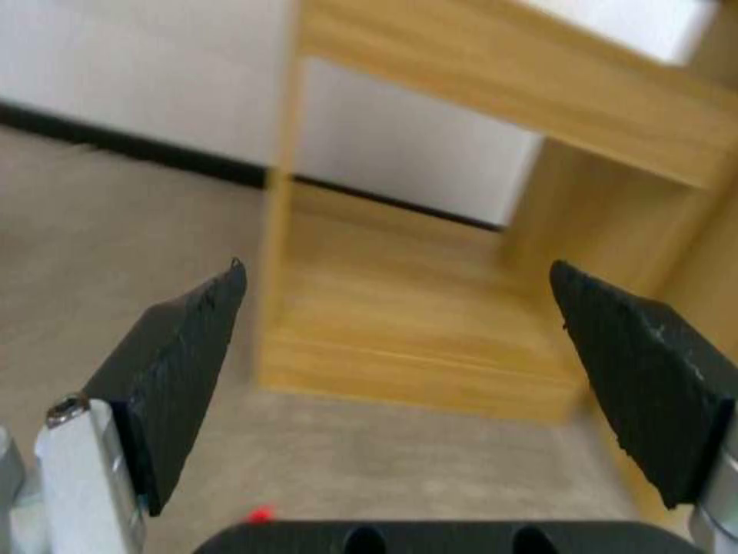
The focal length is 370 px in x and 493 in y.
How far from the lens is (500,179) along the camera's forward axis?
101.6 cm

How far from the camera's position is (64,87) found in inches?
31.92

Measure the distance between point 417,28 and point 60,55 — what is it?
0.833m

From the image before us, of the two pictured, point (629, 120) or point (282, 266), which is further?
point (282, 266)

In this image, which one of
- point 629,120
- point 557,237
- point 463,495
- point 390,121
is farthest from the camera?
point 390,121

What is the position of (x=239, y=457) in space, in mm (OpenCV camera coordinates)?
(-191, 196, 534)

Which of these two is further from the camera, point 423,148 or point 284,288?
point 423,148

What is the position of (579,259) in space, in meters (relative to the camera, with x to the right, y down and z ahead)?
(0.376, -0.023, 0.672)

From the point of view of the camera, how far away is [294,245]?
2.423ft

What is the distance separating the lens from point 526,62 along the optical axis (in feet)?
1.352

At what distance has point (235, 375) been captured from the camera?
0.618 metres

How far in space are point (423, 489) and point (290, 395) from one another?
23.9 centimetres

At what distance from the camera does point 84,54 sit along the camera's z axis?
78.7 cm

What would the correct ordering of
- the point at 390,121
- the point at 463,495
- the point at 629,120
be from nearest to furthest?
1. the point at 629,120
2. the point at 463,495
3. the point at 390,121

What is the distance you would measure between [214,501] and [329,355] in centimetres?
21.7

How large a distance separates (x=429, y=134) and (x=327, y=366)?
0.548m

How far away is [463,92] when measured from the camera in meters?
0.418

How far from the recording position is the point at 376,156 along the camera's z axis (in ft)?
3.107

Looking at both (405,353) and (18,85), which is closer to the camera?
(405,353)

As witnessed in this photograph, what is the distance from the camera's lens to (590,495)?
633 mm

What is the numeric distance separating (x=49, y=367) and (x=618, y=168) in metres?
0.882

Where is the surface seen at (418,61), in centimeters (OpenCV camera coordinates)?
(5.0, -17.3, 39.7)

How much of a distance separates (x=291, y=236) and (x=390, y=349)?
0.276 meters
